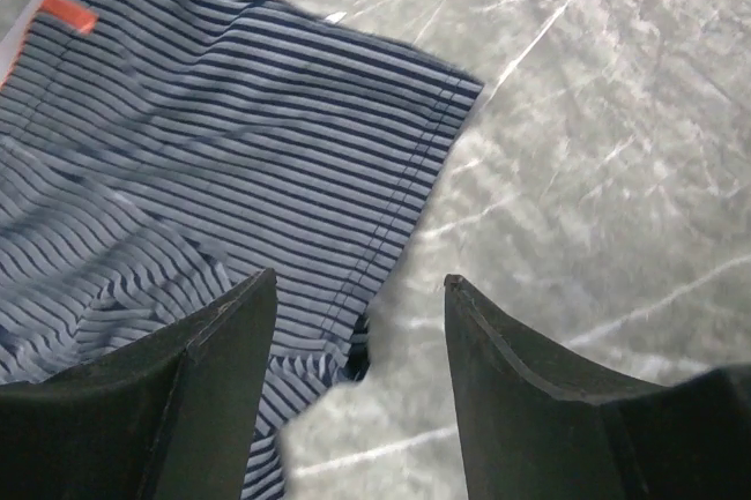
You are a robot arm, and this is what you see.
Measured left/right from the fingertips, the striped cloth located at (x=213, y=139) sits 7.8 centimetres left.
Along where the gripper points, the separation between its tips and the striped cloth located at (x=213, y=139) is 11.4 centimetres.
